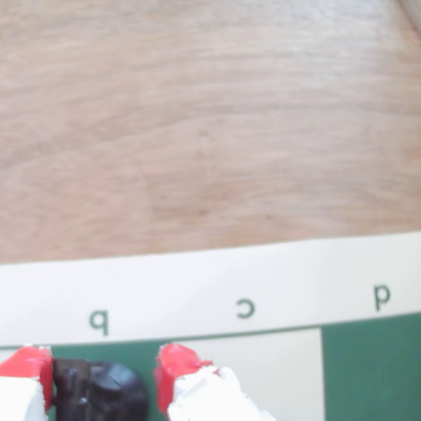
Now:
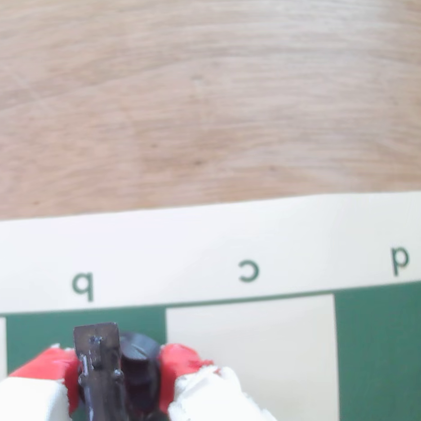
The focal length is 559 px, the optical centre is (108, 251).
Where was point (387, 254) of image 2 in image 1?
[370, 291]
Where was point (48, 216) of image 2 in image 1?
[69, 259]
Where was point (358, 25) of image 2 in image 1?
[350, 79]
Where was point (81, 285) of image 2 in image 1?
[98, 321]
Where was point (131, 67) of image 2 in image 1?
[143, 124]
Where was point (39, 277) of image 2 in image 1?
[61, 314]
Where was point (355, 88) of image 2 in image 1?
[345, 141]
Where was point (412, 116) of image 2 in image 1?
[397, 164]
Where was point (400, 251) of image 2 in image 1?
[382, 289]
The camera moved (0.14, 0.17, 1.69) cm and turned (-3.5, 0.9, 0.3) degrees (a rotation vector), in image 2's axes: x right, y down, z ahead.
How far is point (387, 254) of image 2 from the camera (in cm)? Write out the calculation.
Same point in image 1: (370, 291)
Lens distortion: too large to triangulate
Estimated depth ~ 11.5 cm
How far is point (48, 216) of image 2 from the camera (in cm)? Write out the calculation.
Same point in image 1: (69, 259)
Lens distortion: small
Corrected for the turn = (69, 259) rotated by (3.5, -0.9, -0.3) degrees = (60, 225)
Shift in x = 60 - 48 = 12 px
Pixels from centre = 60 - 108 = -48 px
Depth = (focal length * move right - pixels from centre * move ahead) / shift = (559 * 0.14 - (-48) * 1.69) / 12 = (78.26 - (-81.12)) / 12 = 159.38 / 12 = 13.3 cm
